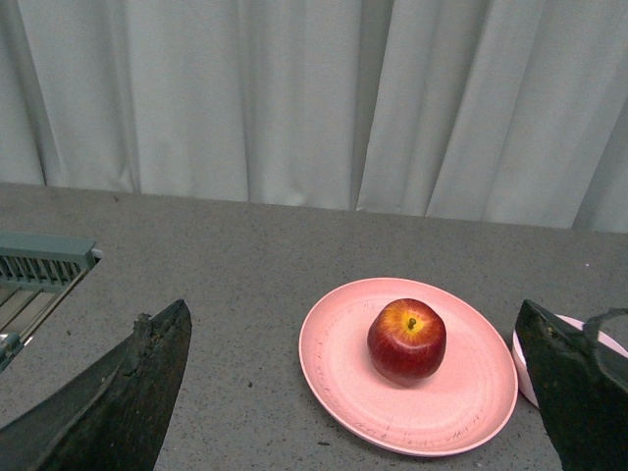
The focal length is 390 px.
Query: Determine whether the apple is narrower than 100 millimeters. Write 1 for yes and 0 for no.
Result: 1
